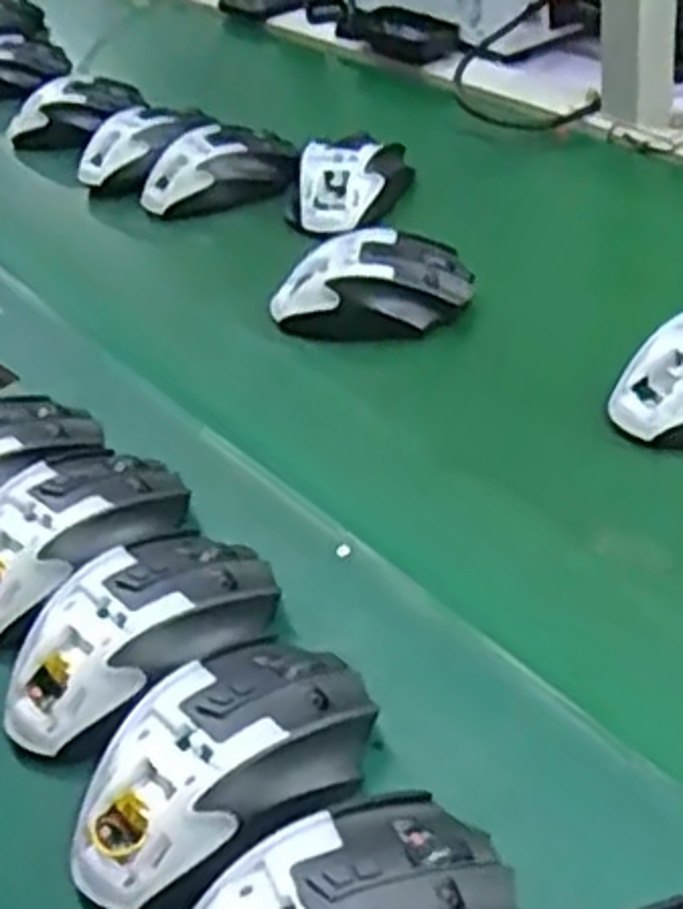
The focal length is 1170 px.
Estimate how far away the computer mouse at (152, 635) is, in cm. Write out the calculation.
Opposite edges: (6, 737), (267, 563)
Real size ≈ 12.5 cm
Apparent size = sqrt((267 - 6)^2 + (737 - 563)^2) = 314 px
Depth = focal length * real size / apparent size = 1170 * 12.5 / 314 = 46.6 cm
